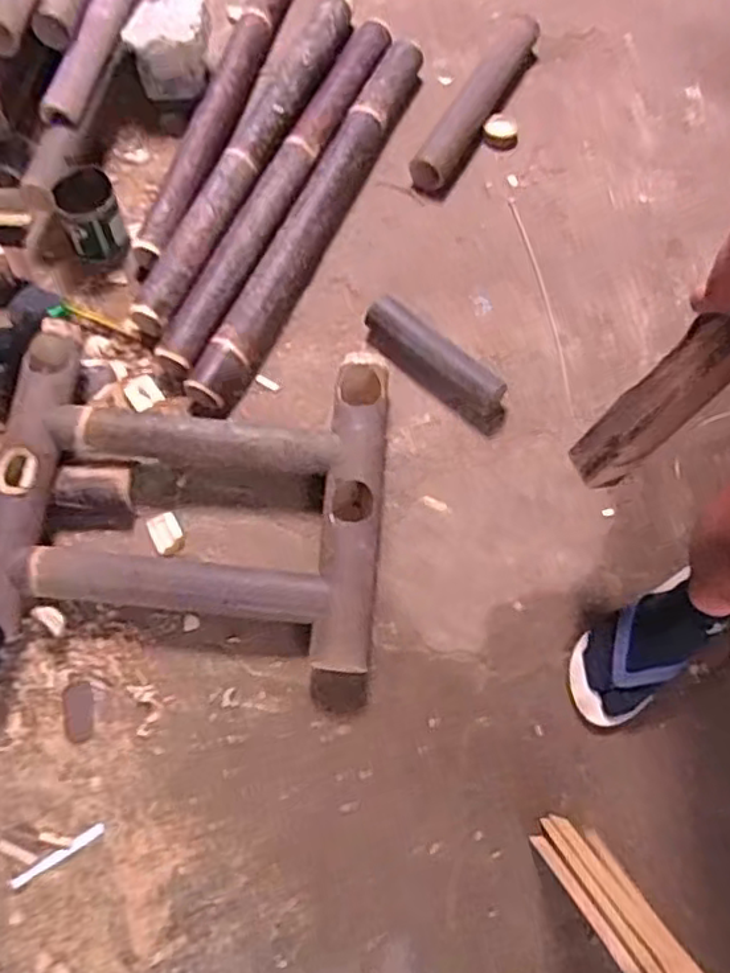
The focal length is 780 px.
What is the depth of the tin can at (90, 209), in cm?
127.8
